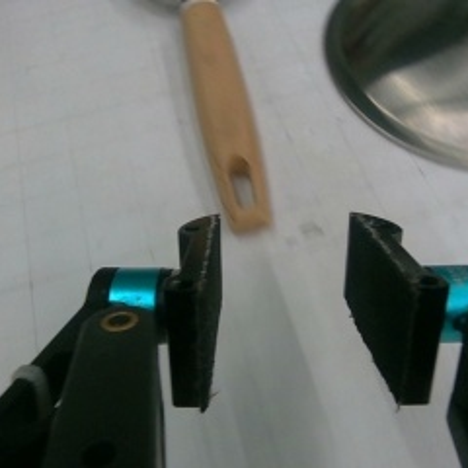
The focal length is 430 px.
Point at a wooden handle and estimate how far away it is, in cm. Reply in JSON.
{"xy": [219, 92], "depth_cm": 18.2}
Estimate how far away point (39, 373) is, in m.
0.066
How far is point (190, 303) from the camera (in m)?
0.073
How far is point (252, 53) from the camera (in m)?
0.216
